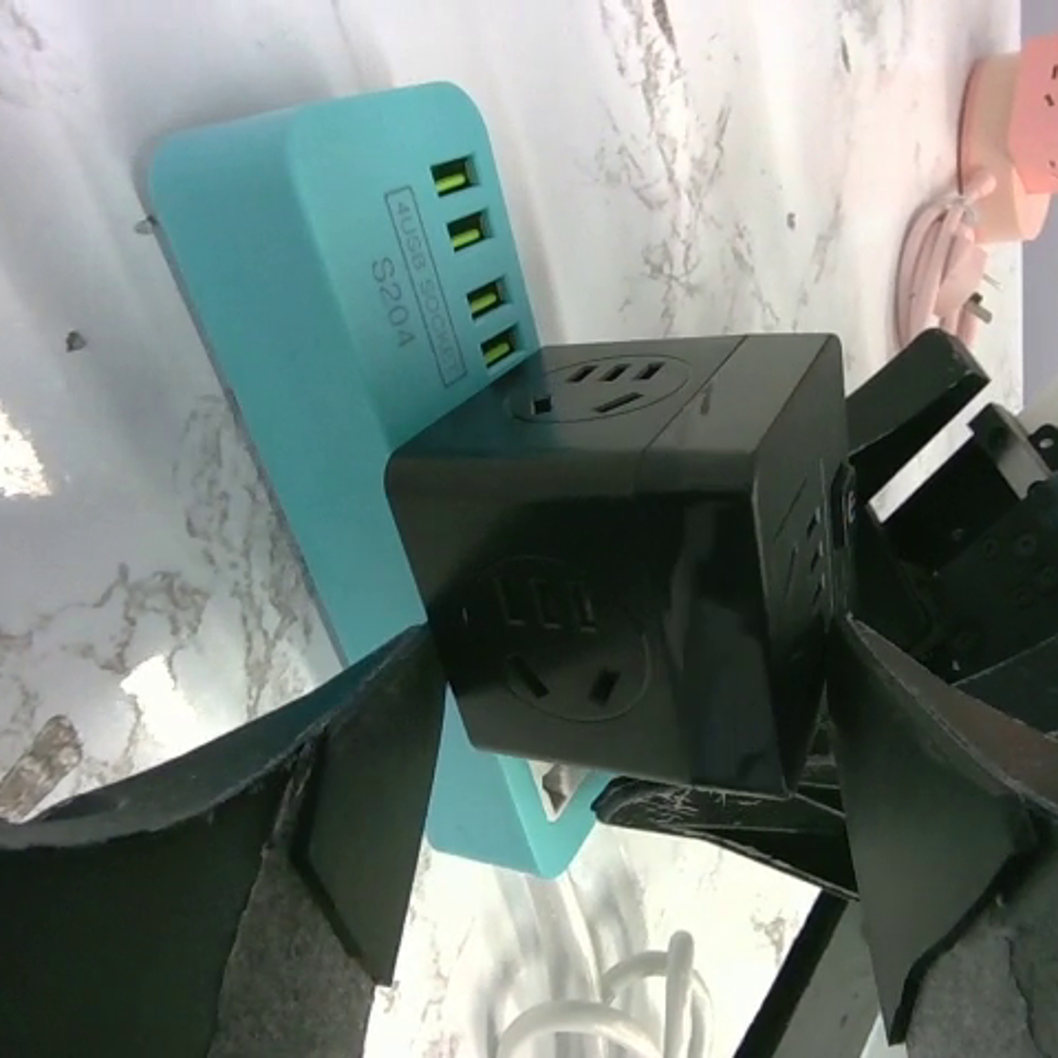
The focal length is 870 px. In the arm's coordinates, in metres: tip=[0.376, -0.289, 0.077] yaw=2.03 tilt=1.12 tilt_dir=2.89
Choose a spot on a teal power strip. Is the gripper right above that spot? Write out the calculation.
Teal power strip: at (338, 236)
Going straight down, the gripper lands at: (633, 640)
Offset right in the image ≈ -0.037 m
Offset up in the image ≈ 0.065 m
Image right, in the arm's axes = (cos(yaw), sin(yaw)) = (cos(2.03), sin(2.03)) = (-0.443, 0.896)
Image up, in the arm's axes = (-sin(yaw), cos(yaw)) = (-0.896, -0.443)
Move = offset right × image right + offset up × image up = -0.037 × (-0.443, 0.896) + 0.065 × (-0.896, -0.443) = (-0.042, -0.062) m
Goal = tip + move = (0.376, -0.289) + (-0.042, -0.062) = (0.334, -0.351) m
Distance to move = √((-0.042)² + (-0.062)²) = 0.075 m
Lined up (within 0.02 m)? 0.075 ≥ 0.02, so no
